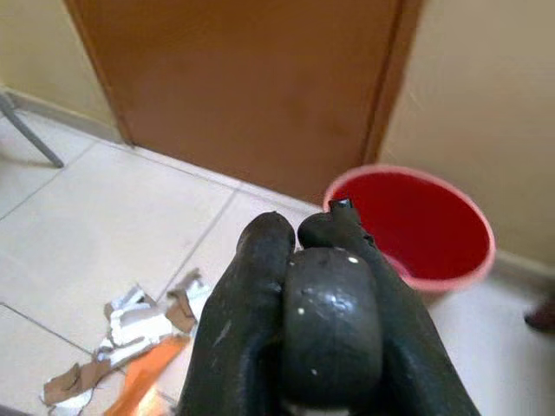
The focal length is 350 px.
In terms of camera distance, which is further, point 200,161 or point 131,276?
point 200,161

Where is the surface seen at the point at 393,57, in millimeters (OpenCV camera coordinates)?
(208, -262, 641)

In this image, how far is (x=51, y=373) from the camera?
2.420 feet

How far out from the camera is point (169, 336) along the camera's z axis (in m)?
0.763

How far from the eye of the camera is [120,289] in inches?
33.74

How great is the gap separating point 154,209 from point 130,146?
1.005 feet

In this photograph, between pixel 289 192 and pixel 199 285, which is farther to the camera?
pixel 289 192

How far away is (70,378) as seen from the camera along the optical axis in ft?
2.369

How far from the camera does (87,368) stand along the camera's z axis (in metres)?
0.732

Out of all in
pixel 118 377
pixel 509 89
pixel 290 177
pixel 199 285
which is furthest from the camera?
pixel 290 177

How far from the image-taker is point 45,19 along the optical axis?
96.8cm

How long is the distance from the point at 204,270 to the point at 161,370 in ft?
0.787

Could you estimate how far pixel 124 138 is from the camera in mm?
1173

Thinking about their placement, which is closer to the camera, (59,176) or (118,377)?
(118,377)

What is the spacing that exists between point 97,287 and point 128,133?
532 millimetres

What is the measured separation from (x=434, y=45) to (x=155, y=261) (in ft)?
2.526

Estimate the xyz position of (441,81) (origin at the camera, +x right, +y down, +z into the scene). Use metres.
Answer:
(0.291, -0.216, 0.631)

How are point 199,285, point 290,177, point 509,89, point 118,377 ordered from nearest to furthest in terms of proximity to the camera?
point 509,89 → point 118,377 → point 199,285 → point 290,177

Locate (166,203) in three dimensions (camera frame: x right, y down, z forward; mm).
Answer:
(-323, 1, 1027)

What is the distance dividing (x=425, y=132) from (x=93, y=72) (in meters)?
0.928

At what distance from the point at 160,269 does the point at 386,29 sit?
72.3 centimetres

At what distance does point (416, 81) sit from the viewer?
2.142 ft

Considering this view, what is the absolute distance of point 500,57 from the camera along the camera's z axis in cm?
56.5
